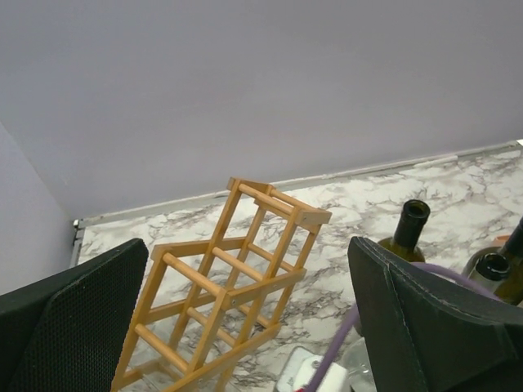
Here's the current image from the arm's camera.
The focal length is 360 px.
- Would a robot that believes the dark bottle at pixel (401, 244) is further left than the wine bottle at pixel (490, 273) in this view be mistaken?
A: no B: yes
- A
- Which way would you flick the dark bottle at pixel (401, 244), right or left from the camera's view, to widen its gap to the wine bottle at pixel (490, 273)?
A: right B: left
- B
